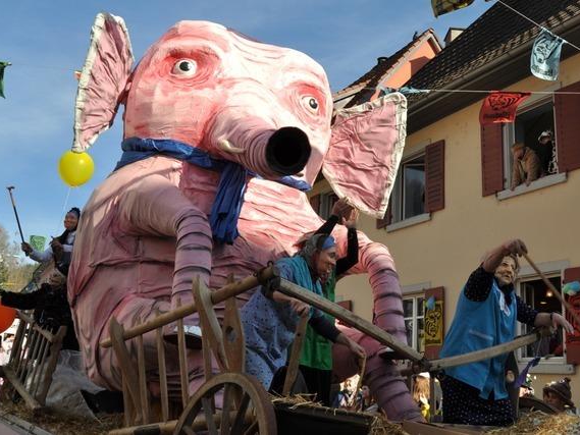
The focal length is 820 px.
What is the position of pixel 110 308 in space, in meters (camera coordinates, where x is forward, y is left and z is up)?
(4.07, 0.89, -0.45)

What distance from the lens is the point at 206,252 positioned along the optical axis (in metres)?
3.71

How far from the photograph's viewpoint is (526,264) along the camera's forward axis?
9541 millimetres

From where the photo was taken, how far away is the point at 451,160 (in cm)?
1138

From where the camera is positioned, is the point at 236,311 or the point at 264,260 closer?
the point at 236,311

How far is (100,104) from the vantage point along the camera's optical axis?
15.6 feet

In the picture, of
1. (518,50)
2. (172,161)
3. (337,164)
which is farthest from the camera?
(518,50)

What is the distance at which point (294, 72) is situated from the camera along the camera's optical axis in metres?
4.84

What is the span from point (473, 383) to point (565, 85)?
6.84 m

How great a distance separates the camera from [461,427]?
2.66 m

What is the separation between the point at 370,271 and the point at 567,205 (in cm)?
559

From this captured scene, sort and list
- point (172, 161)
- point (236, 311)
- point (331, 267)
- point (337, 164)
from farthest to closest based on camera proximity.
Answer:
point (337, 164), point (172, 161), point (331, 267), point (236, 311)

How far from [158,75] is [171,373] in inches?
71.2

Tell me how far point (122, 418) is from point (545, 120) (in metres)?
7.81

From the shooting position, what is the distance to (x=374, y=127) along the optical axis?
17.6 feet

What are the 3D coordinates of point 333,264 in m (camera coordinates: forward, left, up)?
(3.56, -0.19, -0.20)

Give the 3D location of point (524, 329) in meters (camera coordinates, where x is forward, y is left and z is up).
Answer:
(9.39, -2.70, -1.29)

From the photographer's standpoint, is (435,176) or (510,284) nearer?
(510,284)

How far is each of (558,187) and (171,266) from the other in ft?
21.3

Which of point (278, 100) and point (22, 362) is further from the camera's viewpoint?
point (22, 362)

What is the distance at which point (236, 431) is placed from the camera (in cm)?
256

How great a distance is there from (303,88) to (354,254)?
47.1 inches

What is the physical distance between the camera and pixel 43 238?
47.5 feet
